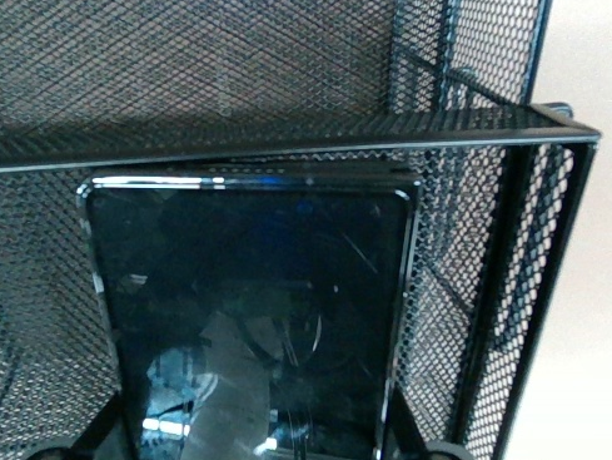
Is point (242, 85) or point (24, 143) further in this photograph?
point (242, 85)

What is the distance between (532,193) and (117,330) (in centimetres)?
12.4

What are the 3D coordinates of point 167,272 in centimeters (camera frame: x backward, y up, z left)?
(-12.0, -1.1, 3.5)

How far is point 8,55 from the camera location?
0.725ft

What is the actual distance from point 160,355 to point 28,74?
17.2 centimetres

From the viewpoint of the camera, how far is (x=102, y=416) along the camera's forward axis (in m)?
0.129

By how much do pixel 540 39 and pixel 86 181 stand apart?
12.6 centimetres

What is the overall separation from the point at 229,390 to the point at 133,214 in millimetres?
55

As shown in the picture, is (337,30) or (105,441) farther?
(337,30)

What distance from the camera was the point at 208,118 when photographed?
9.90 inches

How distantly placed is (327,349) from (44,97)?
195 mm

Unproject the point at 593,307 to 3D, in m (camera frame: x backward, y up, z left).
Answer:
(-0.371, -0.059, -0.219)

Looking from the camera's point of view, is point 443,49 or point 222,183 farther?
point 443,49

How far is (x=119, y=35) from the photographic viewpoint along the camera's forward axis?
22.5 cm

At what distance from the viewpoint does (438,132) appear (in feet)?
0.382

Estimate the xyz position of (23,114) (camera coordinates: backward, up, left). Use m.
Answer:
(-0.234, 0.057, 0.140)

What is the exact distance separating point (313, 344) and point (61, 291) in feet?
0.708

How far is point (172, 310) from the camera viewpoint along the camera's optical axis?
0.124 m

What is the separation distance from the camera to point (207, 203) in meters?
0.111

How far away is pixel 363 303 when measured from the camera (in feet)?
0.396

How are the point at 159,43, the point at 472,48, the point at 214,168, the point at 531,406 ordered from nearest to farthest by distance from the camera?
the point at 214,168
the point at 472,48
the point at 159,43
the point at 531,406

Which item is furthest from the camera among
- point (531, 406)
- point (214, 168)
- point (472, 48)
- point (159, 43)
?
point (531, 406)

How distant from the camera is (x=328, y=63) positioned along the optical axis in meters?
0.248
